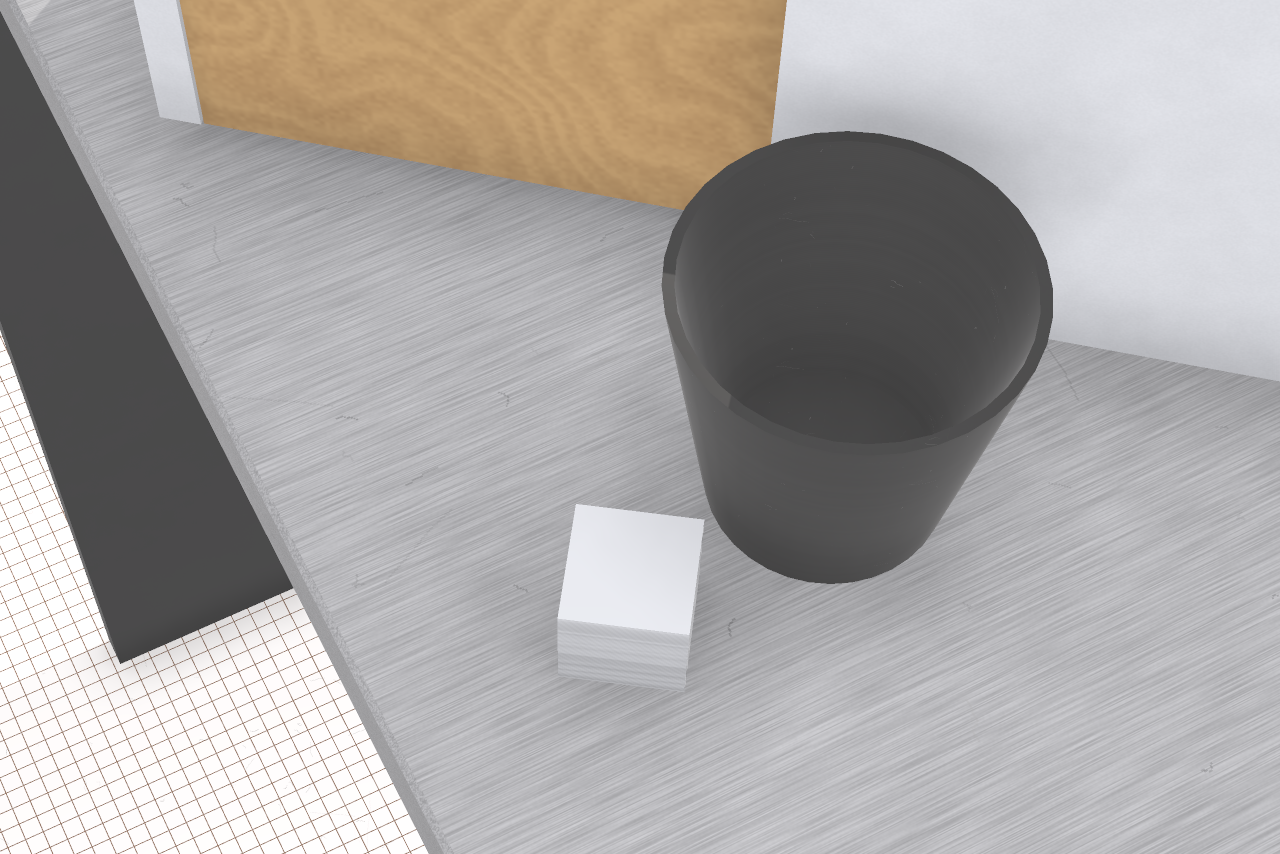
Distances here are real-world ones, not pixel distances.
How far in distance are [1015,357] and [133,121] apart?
27.2 cm

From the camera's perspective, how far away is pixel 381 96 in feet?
2.223

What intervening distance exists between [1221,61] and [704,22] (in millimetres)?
128

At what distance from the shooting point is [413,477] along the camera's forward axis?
2.155ft

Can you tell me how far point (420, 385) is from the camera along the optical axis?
67.2 centimetres

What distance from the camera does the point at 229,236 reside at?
0.695m

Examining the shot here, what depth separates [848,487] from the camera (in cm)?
58.0

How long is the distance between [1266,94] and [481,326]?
21.9 cm

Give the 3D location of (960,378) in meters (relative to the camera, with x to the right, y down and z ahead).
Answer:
(0.082, -0.012, 0.638)

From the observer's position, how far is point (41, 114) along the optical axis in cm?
120.2

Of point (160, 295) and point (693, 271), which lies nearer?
point (693, 271)

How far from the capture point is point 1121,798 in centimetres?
61.5

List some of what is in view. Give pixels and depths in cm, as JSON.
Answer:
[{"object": "cup", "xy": [848, 343], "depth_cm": 66.1}]

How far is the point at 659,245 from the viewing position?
0.697 m

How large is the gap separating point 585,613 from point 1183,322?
185 mm

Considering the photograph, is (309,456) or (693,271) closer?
(693,271)

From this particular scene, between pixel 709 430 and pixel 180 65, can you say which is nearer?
pixel 709 430

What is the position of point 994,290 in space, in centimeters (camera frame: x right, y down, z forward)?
(8.7, -3.3, 61.2)
